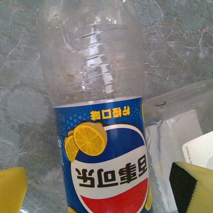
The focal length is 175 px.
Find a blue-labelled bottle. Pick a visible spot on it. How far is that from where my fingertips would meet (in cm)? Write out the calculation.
Where the fingertips would meet: at (97, 171), depth ≈ 9.4 cm
Blue-labelled bottle: at (104, 146), depth ≈ 8.8 cm
Forward = object depth - fingertip depth = 8.8 - 9.4 = -0.6 cm
Right of the fingertips ≈ 0.3 cm
Down from the fingertips ≈ -1.5 cm
Total distance = √(forward² + right² + down²) = √((-0.6)² + 0.3² + (-1.5)²) = 1.6 cm
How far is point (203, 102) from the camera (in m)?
0.11
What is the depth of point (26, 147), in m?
0.14
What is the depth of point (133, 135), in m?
0.09
